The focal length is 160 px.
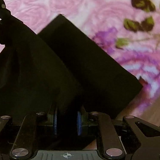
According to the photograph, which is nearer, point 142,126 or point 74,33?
point 142,126

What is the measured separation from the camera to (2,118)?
0.085 metres

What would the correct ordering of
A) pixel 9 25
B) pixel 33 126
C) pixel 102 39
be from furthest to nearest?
pixel 102 39 > pixel 9 25 > pixel 33 126

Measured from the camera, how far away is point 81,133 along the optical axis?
0.309 feet

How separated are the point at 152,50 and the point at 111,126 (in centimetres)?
19.8

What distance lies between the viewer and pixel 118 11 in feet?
0.969

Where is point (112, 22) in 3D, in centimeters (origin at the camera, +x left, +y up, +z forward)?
(-6.5, 10.9, 28.9)

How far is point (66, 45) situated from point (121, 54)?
9.3cm

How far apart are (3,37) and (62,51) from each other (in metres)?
0.096

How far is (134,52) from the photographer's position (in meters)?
0.249

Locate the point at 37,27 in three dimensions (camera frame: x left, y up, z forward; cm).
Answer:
(10.5, 13.3, 37.4)

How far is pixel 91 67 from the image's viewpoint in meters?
0.224

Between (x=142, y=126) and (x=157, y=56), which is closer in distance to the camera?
(x=142, y=126)

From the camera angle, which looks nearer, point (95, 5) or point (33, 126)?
point (33, 126)

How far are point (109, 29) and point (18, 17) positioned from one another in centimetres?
30.2

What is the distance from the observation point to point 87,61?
229 mm

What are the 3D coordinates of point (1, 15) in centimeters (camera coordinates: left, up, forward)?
(11.3, 9.4, 19.9)

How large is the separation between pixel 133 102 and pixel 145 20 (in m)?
0.154

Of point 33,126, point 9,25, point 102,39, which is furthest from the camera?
point 102,39

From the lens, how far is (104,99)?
8.06 inches

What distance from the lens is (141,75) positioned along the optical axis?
0.229m

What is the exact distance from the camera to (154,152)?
0.058 m

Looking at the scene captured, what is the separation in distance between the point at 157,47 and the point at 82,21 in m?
0.164
